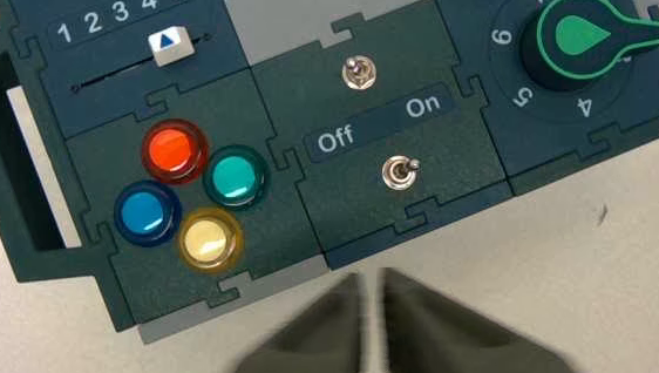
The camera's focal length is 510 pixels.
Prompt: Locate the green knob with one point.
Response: x=583, y=39

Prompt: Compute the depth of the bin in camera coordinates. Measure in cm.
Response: I can't spot any bin.

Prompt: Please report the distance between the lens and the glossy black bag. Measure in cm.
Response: I don't see any glossy black bag in this image.

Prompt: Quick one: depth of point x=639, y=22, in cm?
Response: Maybe 23.7 centimeters.

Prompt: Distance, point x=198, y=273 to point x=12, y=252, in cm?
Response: That's roughly 9.0 centimeters.

